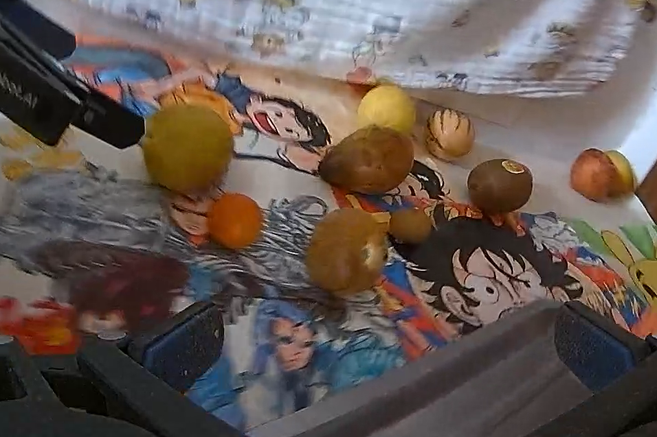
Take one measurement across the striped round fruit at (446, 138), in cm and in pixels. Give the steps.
True span ≈ 5.1 cm
Opposite edges: (440, 159), (456, 111)
Span in the image = √((456 - 440)² + (159 - 111)²) = 51 px
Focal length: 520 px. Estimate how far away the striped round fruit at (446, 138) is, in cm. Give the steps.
Distance from the camera = focal length · true span / span in the image = 520 · 5.1 / 51 = 52.0 cm
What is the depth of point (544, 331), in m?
0.342
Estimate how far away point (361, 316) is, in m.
0.283
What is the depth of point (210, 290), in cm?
24.1
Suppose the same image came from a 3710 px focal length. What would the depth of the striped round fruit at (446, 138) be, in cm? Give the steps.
Distance from the camera = focal length · true span / span in the image = 3710 · 5.1 / 51 = 371.0 cm
